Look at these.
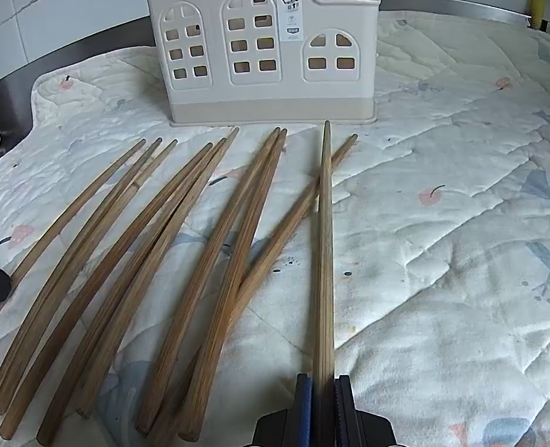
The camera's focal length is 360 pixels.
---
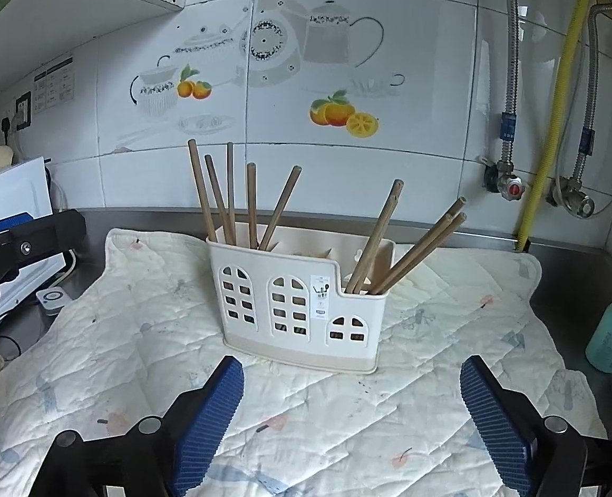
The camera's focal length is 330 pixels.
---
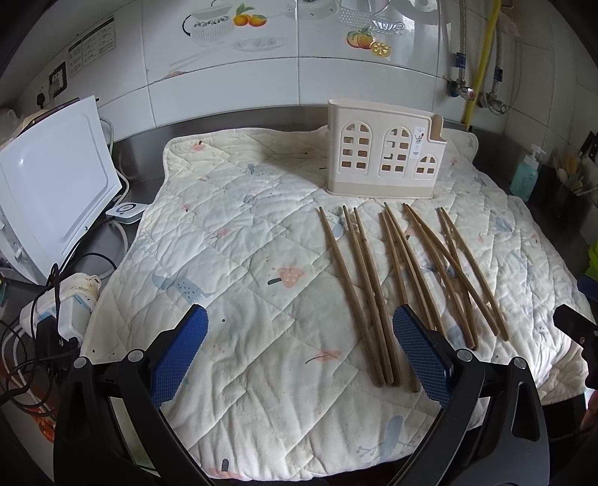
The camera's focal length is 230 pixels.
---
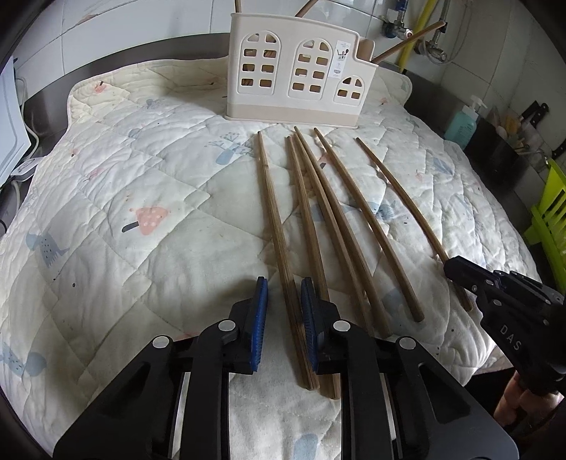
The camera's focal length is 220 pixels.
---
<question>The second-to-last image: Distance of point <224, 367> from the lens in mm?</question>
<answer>Its depth is about 166 mm.</answer>
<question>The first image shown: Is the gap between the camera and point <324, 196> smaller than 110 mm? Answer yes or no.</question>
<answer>No</answer>
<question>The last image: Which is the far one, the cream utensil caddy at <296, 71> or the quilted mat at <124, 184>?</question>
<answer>The cream utensil caddy lies farther out.</answer>
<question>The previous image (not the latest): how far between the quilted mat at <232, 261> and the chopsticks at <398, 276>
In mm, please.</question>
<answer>185 mm</answer>
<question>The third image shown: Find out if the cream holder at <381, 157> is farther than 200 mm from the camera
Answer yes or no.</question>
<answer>Yes</answer>
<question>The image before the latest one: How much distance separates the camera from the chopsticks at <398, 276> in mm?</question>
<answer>Close to 232 mm.</answer>
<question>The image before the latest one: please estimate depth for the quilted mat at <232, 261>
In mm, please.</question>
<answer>Around 253 mm.</answer>
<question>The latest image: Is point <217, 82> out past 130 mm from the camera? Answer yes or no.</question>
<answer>Yes</answer>
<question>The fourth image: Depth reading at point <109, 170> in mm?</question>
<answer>It's roughly 164 mm from the lens.</answer>
